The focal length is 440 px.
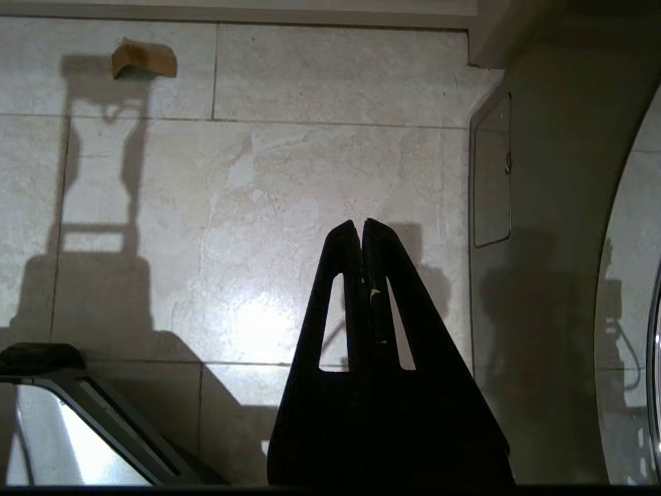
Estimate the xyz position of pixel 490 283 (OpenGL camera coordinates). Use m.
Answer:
(0.188, -0.042, -0.526)

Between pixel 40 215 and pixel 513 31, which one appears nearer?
pixel 513 31

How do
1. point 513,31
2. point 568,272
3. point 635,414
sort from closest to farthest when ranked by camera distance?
point 635,414 → point 568,272 → point 513,31

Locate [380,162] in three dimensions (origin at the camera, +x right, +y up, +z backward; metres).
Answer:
(0.069, 0.118, -0.620)

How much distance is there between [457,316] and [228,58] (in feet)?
1.57

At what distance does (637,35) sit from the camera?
0.959ft

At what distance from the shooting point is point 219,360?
1.931 ft

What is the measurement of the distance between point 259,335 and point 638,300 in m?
0.44

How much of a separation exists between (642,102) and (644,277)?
11.2 centimetres

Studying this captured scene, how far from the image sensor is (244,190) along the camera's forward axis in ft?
2.00

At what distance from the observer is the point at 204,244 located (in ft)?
1.98

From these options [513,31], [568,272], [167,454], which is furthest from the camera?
[513,31]

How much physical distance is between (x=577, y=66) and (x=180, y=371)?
0.55m

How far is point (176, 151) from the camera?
0.61 metres

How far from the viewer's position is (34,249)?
0.59 meters

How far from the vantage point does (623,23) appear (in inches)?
12.15

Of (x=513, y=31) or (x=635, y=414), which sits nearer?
(x=635, y=414)

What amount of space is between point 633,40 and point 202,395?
0.57 meters

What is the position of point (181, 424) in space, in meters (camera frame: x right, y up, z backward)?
(-0.196, -0.231, -0.580)

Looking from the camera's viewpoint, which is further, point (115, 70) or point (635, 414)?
point (115, 70)

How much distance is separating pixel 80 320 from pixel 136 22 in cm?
42.3

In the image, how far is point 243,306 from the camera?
596 mm

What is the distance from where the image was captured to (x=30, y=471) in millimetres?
347
